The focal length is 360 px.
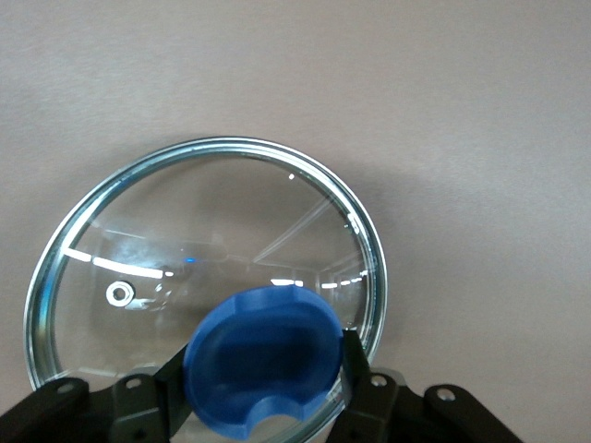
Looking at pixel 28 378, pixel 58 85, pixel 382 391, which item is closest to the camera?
pixel 382 391

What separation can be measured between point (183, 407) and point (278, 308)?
0.04 m

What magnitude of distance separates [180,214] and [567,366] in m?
0.29

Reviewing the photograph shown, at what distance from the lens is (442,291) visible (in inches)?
8.90

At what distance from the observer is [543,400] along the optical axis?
263mm

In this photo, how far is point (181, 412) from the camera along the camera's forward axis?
0.09 metres

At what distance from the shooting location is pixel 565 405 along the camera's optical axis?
268 millimetres

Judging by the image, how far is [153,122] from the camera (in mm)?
173

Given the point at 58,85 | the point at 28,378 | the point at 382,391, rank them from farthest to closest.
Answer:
1. the point at 28,378
2. the point at 58,85
3. the point at 382,391

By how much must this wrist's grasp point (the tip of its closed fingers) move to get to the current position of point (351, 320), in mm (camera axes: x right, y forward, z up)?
(40, 38, 8)

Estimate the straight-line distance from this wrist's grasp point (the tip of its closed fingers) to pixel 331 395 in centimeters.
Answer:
4.7

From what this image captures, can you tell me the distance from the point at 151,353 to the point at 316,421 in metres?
0.10

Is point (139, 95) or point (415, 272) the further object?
point (415, 272)

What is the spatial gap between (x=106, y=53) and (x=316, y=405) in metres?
0.18

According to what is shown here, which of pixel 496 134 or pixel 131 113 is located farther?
pixel 496 134

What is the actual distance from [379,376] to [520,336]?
0.18m

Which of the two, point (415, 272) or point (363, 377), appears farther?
point (415, 272)

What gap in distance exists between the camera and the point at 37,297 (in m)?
0.17

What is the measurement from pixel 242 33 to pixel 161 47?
39mm

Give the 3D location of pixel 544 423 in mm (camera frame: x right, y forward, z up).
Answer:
(185, 268, -149)

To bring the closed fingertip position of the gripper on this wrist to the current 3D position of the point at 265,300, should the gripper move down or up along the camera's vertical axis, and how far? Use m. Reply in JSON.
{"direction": "up", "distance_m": 0.036}

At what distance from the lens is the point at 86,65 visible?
163mm

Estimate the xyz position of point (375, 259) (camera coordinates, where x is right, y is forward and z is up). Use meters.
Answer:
(0.041, 0.193, -0.018)

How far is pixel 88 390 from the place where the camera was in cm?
10.6

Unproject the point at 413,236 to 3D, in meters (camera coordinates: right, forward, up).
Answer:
(0.069, 0.214, -0.007)

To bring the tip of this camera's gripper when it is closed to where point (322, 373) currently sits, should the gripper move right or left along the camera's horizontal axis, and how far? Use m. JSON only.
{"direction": "right", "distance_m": 0.019}

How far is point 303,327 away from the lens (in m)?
0.13
